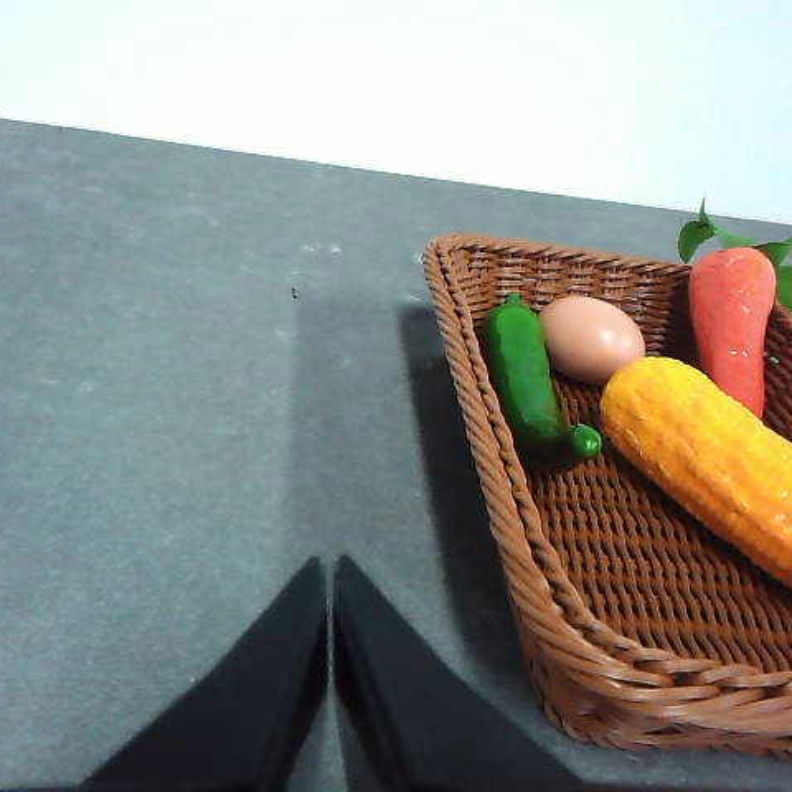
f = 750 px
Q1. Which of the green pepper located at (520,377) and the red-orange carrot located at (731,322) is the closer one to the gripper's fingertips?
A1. the green pepper

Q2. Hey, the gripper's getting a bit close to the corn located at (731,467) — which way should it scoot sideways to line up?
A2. right

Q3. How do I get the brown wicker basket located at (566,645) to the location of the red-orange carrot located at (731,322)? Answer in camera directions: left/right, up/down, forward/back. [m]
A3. right 0.142m, up 0.101m, forward 0.188m

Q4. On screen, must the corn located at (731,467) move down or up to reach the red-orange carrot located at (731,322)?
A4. up

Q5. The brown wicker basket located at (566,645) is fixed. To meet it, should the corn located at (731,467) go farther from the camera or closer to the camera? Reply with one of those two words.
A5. closer

